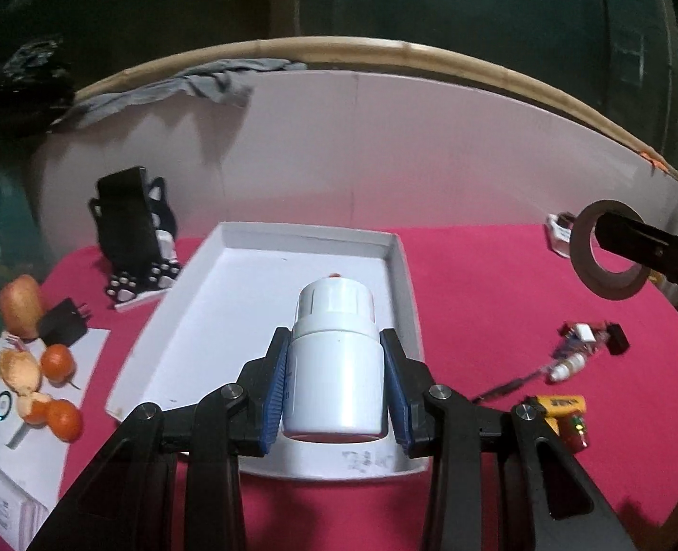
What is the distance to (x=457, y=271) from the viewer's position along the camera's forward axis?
0.39m

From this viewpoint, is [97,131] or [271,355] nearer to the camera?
[271,355]

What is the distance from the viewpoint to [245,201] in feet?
1.36

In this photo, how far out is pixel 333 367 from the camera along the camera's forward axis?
86 millimetres

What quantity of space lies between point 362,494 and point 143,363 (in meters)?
0.22

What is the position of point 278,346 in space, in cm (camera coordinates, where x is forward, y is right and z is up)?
(9.8, -2.1, -2.5)

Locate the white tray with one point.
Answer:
[399, 261]

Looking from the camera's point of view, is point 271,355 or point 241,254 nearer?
point 271,355

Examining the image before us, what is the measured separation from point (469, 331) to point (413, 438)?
27.4cm

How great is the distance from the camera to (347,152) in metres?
0.40

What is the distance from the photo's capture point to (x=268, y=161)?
0.39 m

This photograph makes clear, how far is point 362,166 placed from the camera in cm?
41.3

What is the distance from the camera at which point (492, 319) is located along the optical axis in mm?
320

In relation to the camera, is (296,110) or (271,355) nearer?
(271,355)

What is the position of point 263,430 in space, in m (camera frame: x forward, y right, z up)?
(0.067, -0.019, -0.040)

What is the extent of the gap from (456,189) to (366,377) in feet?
1.49

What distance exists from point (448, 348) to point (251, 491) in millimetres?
232

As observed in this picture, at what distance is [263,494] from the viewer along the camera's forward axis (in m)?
0.17
